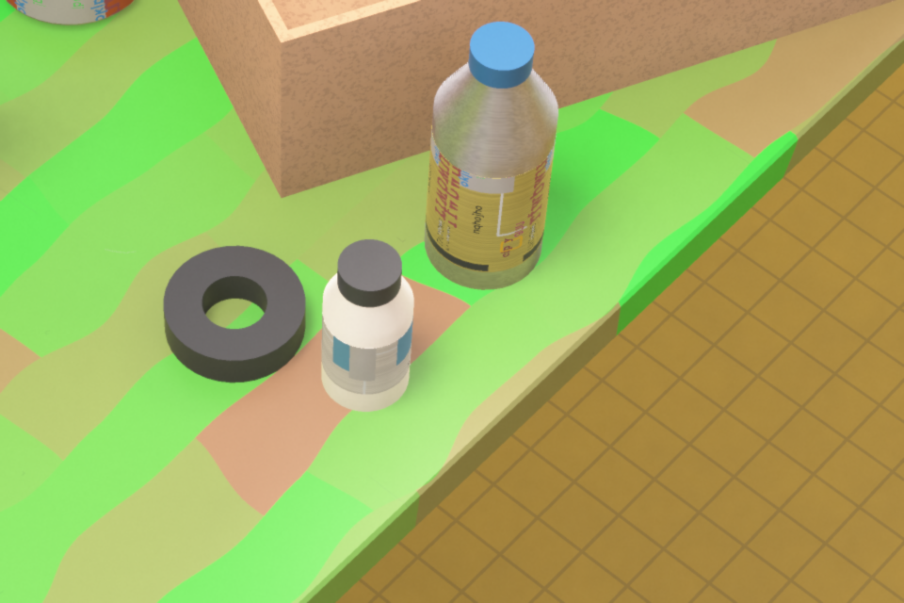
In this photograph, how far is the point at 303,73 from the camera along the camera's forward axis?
133.7 centimetres

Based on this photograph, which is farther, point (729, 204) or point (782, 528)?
point (782, 528)

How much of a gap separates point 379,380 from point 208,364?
0.085 m

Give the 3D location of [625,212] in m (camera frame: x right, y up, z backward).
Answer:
(0.089, 0.046, -1.414)

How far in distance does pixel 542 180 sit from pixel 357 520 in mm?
187

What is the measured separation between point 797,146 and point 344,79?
0.258 meters

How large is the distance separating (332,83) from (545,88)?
11.3 centimetres

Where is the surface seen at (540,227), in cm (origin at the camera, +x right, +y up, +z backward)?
(4.4, 3.7, -136.4)

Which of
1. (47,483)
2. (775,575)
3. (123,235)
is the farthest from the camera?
(775,575)

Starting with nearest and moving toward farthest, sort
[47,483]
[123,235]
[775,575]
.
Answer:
[47,483]
[123,235]
[775,575]

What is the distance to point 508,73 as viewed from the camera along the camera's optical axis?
1.269m

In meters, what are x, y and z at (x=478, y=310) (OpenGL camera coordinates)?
(0.013, -0.004, -1.373)

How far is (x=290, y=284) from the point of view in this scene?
1.353 metres

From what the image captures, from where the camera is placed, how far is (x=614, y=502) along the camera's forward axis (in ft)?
7.424

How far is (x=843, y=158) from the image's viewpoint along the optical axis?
2.491m

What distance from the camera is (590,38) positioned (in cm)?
141.6

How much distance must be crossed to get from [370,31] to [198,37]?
0.537 feet

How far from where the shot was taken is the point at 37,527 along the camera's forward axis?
4.221 ft

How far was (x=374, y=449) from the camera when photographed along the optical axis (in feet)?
4.335

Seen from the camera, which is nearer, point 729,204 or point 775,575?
point 729,204

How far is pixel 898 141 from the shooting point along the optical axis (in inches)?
98.64

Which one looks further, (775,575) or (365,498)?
(775,575)

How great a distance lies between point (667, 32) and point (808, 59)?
3.53 inches
